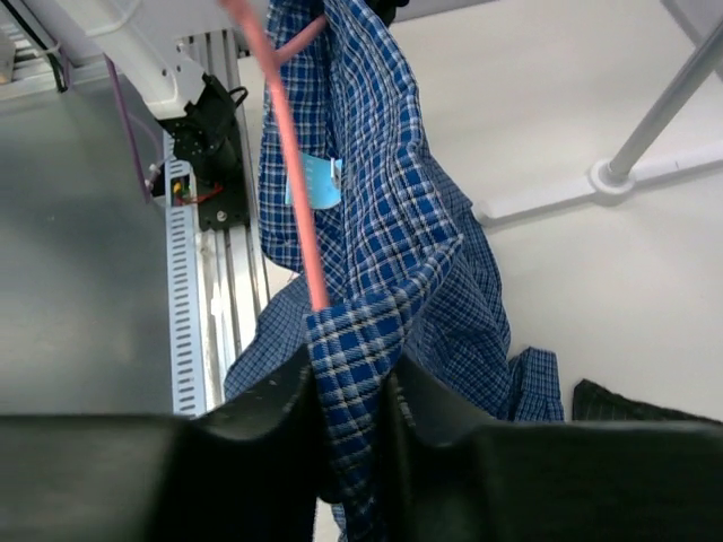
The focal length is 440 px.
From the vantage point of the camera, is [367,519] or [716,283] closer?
[367,519]

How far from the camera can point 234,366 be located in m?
0.51

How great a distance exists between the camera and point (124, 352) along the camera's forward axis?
1.781 ft

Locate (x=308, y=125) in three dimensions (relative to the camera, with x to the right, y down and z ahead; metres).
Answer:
(-0.021, -0.061, 0.181)

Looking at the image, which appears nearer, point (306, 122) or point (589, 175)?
point (306, 122)

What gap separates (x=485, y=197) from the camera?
1.960ft

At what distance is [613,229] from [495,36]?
1.252 ft

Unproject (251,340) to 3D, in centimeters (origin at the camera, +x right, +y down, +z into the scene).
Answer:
(-13.3, 8.0, 53.6)

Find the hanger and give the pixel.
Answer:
[294,156]

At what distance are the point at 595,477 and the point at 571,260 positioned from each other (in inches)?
22.65

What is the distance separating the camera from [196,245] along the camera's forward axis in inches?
23.50

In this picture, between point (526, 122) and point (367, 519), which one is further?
point (526, 122)

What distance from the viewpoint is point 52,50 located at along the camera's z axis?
2.343 ft

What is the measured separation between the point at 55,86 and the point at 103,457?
930 millimetres

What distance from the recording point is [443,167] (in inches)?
24.51

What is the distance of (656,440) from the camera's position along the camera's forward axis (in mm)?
34

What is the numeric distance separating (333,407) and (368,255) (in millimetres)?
51

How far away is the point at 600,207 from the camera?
1.897 feet
